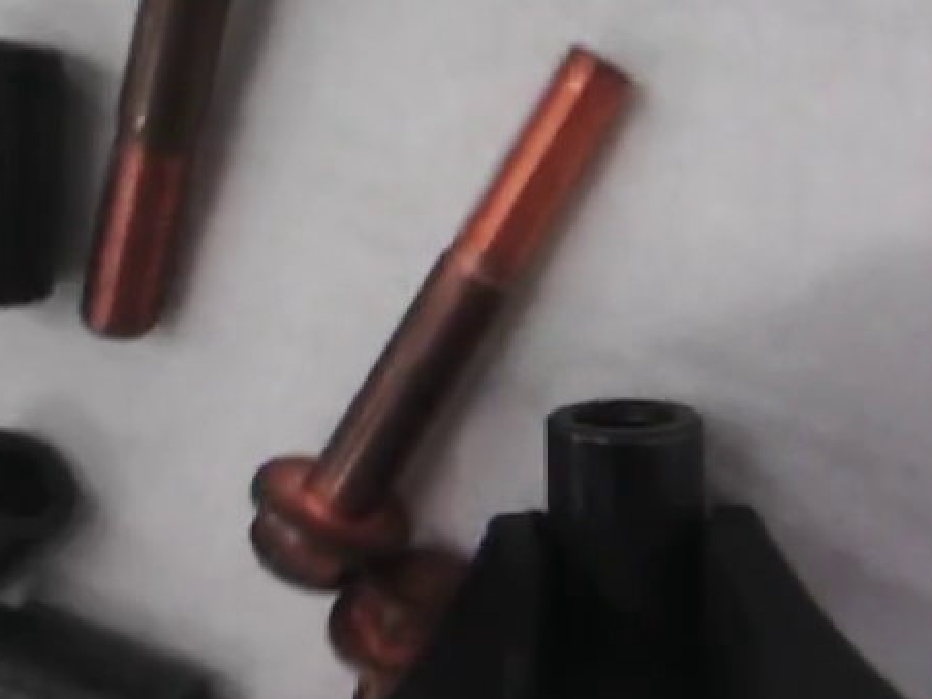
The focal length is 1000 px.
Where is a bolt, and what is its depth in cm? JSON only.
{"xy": [480, 261], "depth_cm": 11.6}
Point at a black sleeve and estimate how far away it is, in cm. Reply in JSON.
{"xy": [620, 458], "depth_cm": 10.3}
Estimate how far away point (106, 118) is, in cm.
13.4
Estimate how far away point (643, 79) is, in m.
0.118
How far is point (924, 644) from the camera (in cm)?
12.4
